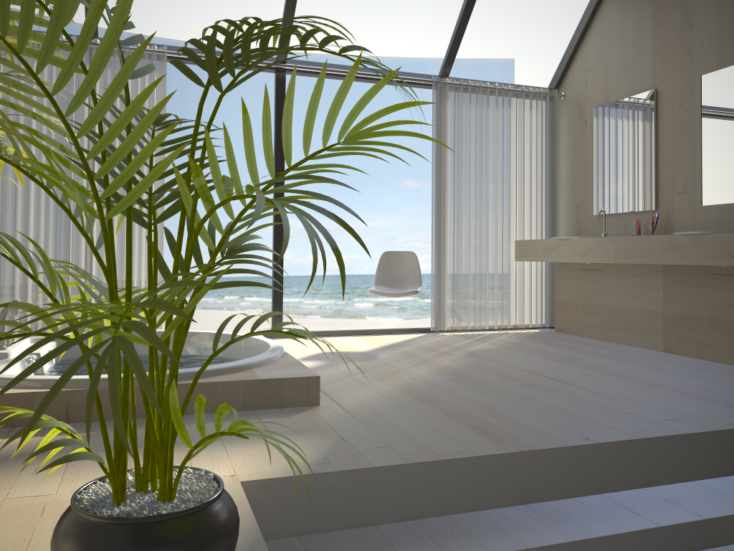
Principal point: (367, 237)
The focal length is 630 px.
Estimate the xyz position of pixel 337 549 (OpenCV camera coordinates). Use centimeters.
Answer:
(-8, 86, 174)

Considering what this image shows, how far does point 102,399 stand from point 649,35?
433 cm

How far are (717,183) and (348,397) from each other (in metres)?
2.84

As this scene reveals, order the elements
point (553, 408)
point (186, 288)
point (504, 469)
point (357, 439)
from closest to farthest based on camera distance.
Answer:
point (186, 288)
point (504, 469)
point (357, 439)
point (553, 408)

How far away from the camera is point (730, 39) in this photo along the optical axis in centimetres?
399

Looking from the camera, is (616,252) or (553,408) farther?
(616,252)

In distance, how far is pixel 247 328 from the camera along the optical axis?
1491cm

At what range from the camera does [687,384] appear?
319cm

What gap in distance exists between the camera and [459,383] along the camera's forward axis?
3.18m

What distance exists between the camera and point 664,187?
14.7 feet

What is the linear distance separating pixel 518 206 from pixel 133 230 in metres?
3.12

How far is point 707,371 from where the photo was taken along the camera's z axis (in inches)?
141

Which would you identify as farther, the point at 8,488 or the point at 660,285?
the point at 660,285

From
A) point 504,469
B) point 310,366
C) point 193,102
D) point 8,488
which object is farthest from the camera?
point 193,102

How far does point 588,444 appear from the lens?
216 centimetres

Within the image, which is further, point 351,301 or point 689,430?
point 351,301

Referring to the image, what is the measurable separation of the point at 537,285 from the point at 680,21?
7.60 feet

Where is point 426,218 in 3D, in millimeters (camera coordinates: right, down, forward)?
(1470, -464, 15580)

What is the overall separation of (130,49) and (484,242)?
122 inches

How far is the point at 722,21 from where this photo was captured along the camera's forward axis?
4.05 meters

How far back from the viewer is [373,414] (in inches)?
100

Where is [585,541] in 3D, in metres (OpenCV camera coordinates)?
(0.63, 0.87, 1.82)

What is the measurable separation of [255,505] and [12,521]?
1.97 feet
